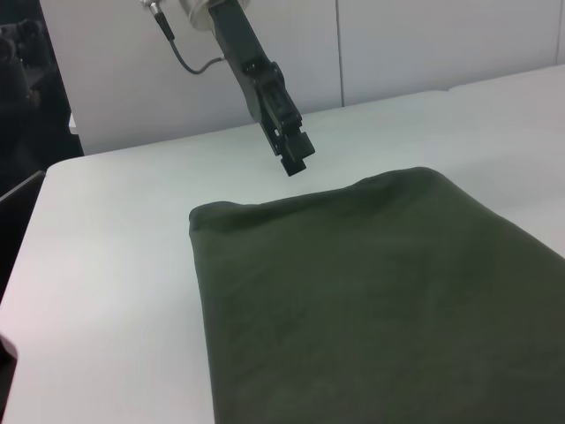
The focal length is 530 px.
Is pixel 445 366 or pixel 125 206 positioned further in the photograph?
pixel 125 206

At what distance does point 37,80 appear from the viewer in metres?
1.732

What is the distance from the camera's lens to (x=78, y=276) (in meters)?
0.448

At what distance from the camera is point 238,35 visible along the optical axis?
0.463 metres

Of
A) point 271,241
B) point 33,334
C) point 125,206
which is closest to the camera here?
point 33,334

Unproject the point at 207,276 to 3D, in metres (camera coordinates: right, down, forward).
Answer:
(-0.061, 0.047, 0.402)

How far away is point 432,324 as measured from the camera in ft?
1.067

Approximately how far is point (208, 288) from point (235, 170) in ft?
0.889

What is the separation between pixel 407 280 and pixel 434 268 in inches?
0.97

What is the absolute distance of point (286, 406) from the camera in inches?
10.96

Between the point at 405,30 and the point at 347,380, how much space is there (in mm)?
677

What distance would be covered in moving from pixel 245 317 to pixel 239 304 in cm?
1.6

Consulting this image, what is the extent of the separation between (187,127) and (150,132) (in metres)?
0.055

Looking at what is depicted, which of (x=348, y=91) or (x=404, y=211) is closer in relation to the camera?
(x=404, y=211)

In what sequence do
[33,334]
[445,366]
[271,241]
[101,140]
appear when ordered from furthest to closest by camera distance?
[101,140]
[271,241]
[33,334]
[445,366]

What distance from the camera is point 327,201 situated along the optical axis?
1.596ft

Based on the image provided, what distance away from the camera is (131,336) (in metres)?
0.366

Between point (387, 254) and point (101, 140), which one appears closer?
point (387, 254)

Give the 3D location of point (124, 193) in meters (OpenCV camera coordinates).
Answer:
(-0.184, -0.023, 0.606)

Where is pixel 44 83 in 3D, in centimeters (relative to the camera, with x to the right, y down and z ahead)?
(-78.3, -42.1, 174.1)

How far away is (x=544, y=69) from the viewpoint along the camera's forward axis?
890 mm

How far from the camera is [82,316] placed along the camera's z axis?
0.395m

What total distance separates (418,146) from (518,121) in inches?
5.45
